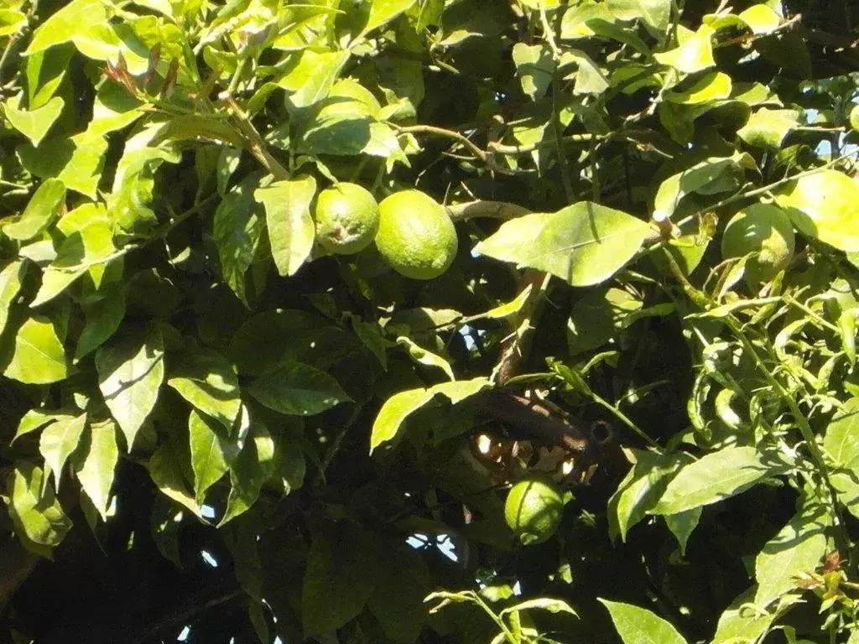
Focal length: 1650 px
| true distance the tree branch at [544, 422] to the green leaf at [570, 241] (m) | 0.21 |
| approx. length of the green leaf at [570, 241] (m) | 0.11 |
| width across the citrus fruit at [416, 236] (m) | 0.05 |
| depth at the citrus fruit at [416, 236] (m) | 1.13 |
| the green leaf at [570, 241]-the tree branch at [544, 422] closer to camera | green leaf |
